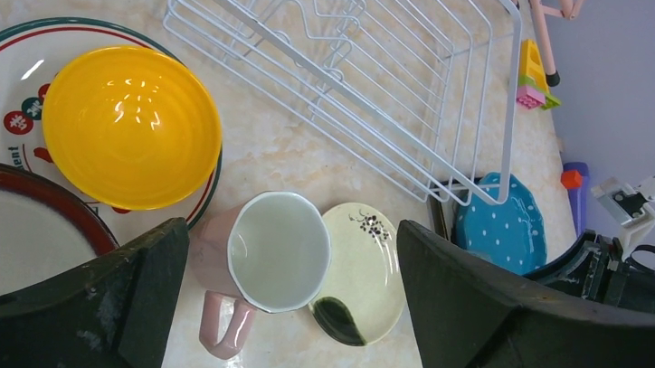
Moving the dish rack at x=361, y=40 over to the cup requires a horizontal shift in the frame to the left.
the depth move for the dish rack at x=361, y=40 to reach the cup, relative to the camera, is closer
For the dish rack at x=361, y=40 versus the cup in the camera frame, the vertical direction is up.
